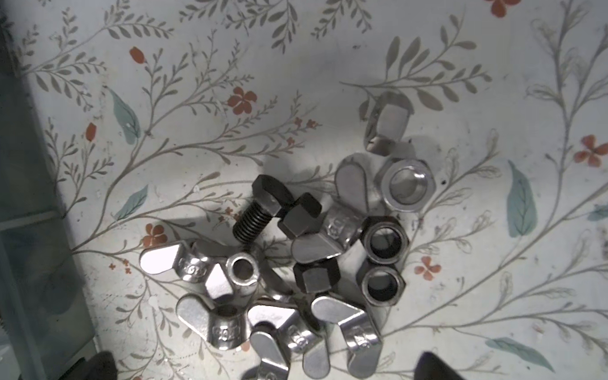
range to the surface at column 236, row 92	15.9 cm
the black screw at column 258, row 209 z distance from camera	15.0 cm
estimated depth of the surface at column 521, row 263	16.4 cm
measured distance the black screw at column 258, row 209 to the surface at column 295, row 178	2.7 cm
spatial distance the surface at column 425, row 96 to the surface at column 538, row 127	5.3 cm
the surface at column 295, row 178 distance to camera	16.3 cm
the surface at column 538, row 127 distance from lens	15.7 cm
